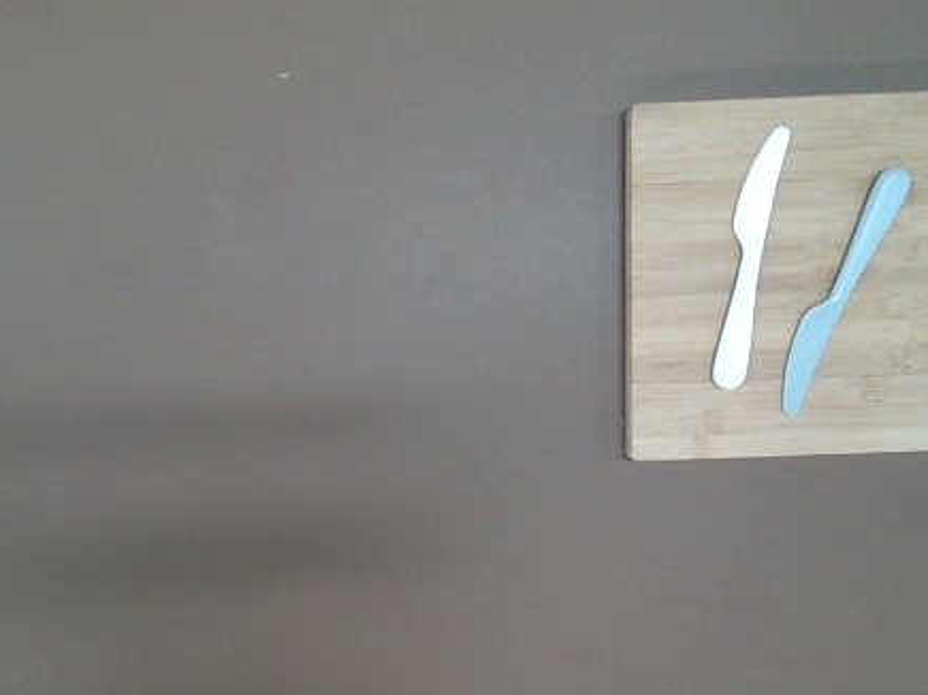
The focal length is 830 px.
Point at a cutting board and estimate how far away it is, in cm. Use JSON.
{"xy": [909, 380], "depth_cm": 56.3}
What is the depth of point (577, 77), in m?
0.55
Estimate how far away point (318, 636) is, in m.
0.61
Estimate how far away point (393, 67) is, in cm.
54.7
